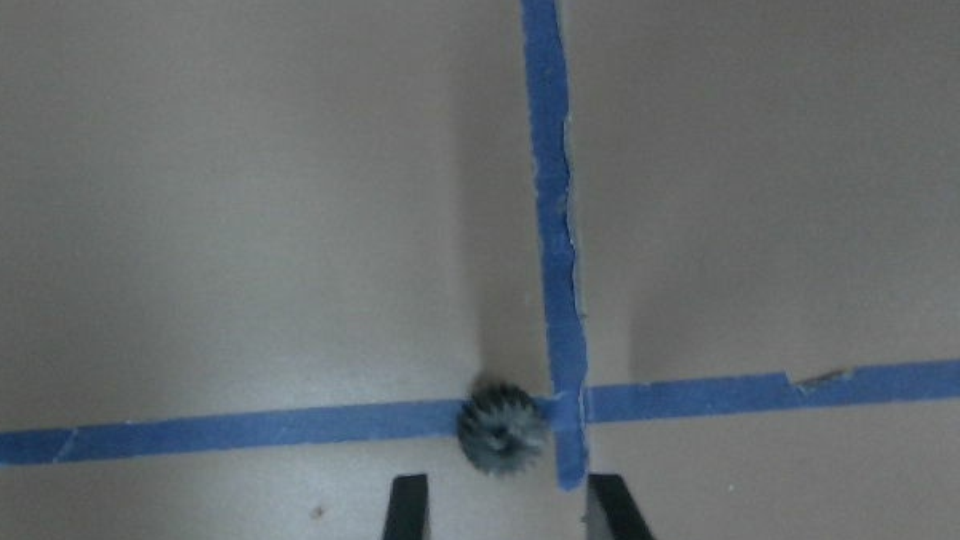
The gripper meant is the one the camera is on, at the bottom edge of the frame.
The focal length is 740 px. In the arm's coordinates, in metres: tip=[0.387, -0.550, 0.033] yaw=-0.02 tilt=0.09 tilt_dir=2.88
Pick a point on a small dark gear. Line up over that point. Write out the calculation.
Small dark gear: at (500, 424)
Going straight down, the gripper lands at: (510, 468)
Offset right in the picture ≈ -0.002 m
Offset up in the picture ≈ 0.013 m
Picture right, in the arm's axes = (cos(yaw), sin(yaw)) = (cos(-0.02), sin(-0.02)) = (1.000, -0.020)
Picture up, in the arm's axes = (-sin(yaw), cos(yaw)) = (0.020, 1.000)
Move = offset right × picture right + offset up × picture up = -0.002 × (1.000, -0.020) + 0.013 × (0.020, 1.000) = (-0.002, 0.013) m
Target = tip + move = (0.387, -0.550) + (-0.002, 0.013) = (0.385, -0.537) m
Distance to move = √((-0.002)² + 0.013²) = 0.013 m
Lined up before moving (within 0.02 m)? 0.013 < 0.02, so yes
